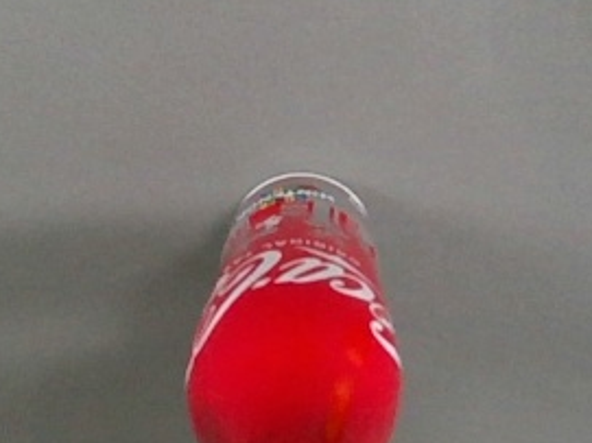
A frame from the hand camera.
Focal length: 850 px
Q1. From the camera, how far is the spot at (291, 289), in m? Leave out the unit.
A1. 0.19

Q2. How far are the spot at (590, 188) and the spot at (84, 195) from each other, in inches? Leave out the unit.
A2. 7

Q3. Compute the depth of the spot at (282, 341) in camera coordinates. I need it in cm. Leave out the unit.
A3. 18

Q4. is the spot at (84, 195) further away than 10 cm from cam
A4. yes

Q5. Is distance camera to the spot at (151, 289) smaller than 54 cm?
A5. yes

